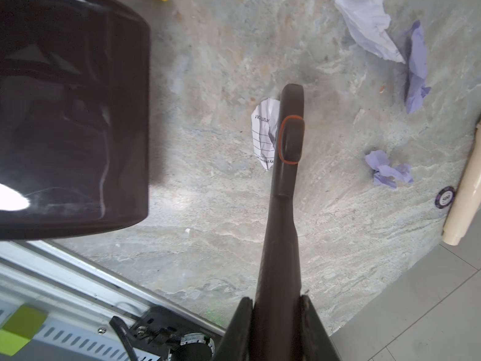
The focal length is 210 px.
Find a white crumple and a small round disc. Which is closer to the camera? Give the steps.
White crumple: at (368, 26), depth ≈ 21.7 cm
Small round disc: at (445, 197), depth ≈ 36.8 cm
Compare the depths: 21.7 < 36.8
Closer: white crumple
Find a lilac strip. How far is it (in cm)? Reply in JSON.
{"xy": [416, 67], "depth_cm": 23.2}
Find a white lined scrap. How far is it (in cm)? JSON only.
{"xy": [264, 135], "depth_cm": 24.6}
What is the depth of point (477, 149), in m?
0.323
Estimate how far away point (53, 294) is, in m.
0.253
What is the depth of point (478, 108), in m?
0.315
